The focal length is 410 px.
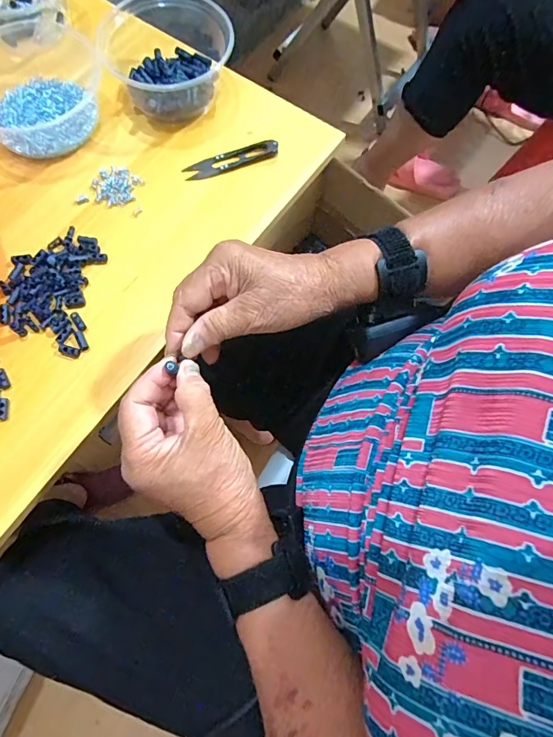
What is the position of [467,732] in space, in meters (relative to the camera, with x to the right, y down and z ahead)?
(0.065, 0.125, 0.145)

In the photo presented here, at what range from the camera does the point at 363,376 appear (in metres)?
0.315

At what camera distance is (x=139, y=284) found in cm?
39.6

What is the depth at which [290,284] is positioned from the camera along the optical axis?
0.285 meters

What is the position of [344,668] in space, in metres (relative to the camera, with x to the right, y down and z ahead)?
(0.038, 0.170, 0.235)

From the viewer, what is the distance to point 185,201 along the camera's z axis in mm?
426

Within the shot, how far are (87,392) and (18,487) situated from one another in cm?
9.6

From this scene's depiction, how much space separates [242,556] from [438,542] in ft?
0.400

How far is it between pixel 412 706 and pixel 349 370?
0.233 meters

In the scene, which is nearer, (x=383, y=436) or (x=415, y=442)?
(x=415, y=442)

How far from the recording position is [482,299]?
0.215 meters

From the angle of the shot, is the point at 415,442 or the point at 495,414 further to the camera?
the point at 415,442

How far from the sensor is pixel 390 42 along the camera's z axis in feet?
3.993

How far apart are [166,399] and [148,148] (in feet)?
0.996

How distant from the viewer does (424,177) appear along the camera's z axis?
3.605ft

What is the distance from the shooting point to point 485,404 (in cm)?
18.7

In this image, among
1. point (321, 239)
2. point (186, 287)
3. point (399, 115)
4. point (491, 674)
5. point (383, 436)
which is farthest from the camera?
point (321, 239)

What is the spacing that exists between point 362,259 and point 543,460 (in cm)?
17.8

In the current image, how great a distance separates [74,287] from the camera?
15.01 inches

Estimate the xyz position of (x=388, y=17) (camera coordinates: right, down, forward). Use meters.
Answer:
(0.309, -0.986, 1.202)

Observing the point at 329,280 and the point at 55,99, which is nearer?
the point at 329,280

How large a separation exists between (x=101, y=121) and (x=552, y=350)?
48.6cm

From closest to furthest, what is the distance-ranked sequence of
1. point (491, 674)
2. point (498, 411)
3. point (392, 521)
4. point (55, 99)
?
1. point (491, 674)
2. point (498, 411)
3. point (392, 521)
4. point (55, 99)
